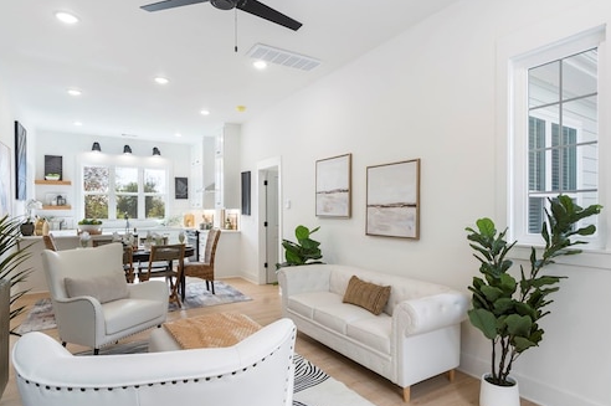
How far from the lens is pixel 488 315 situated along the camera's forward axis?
215cm

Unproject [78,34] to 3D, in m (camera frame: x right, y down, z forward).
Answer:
(-2.17, -1.63, 3.78)

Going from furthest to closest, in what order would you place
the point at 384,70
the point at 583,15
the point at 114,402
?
the point at 384,70
the point at 583,15
the point at 114,402

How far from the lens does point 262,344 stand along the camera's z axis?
1.14m

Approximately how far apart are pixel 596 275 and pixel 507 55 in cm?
164

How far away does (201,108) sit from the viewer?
638 cm

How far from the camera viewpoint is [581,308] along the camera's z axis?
2.12 m

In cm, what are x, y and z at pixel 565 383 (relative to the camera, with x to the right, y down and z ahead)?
(170, 118, 218)

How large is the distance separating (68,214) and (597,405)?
977 cm

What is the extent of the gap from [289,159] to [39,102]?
13.6ft

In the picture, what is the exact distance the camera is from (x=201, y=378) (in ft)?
3.41

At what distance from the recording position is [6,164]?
526 centimetres

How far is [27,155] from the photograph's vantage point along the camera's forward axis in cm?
731

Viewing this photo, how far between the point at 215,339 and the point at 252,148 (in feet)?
16.1

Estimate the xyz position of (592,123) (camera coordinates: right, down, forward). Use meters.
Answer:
(1.86, -0.51, 2.18)

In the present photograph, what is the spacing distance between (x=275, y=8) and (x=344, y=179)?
6.42 ft

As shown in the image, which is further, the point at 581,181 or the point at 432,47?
the point at 432,47

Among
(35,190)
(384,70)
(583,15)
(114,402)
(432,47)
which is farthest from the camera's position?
(35,190)

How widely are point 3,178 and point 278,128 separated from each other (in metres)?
3.62

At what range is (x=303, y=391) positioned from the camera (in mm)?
2619

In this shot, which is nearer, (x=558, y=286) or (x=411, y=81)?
(x=558, y=286)

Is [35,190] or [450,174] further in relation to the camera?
[35,190]

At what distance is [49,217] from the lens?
28.0 ft
